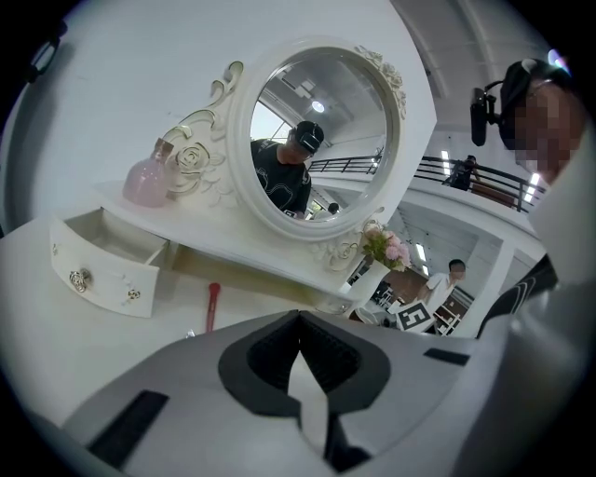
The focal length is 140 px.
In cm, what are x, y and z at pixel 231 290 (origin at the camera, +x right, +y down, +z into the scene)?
(-14.2, 10.9, 27.6)

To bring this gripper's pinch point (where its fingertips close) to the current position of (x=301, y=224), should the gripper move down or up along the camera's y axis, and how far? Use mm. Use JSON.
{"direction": "up", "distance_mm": 93}

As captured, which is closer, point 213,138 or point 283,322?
point 283,322

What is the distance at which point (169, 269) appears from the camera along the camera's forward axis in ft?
0.664

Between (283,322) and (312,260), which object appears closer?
(283,322)

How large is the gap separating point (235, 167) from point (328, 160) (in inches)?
232.55

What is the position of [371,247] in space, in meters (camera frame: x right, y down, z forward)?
(0.290, 0.031, 0.519)

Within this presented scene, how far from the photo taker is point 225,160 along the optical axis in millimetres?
251

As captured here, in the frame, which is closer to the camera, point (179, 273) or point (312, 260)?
point (179, 273)

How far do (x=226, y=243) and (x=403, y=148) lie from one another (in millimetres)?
687

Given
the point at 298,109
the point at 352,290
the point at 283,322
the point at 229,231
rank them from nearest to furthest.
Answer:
the point at 283,322
the point at 229,231
the point at 352,290
the point at 298,109

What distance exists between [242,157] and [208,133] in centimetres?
9.1

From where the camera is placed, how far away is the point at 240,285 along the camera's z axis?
0.309 metres

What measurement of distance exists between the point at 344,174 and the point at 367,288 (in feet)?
14.658

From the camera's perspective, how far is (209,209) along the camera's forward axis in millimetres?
278

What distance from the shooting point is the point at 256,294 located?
0.314 metres

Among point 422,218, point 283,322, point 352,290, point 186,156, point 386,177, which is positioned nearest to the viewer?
point 283,322

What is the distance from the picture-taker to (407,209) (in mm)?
2562

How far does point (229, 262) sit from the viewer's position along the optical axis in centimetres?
36.4

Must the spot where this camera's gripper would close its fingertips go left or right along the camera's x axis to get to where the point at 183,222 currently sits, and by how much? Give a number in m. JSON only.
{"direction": "left", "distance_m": 0.205}

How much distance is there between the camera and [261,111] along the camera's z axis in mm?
3034

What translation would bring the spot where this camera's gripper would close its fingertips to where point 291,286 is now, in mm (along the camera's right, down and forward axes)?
(-28, 104, 345)

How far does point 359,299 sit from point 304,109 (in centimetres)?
538.0

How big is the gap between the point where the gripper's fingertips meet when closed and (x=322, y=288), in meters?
0.258

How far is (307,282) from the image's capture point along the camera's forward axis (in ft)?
1.076

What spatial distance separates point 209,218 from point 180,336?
23.9 cm

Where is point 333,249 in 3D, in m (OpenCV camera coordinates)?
(0.122, 0.033, 0.468)
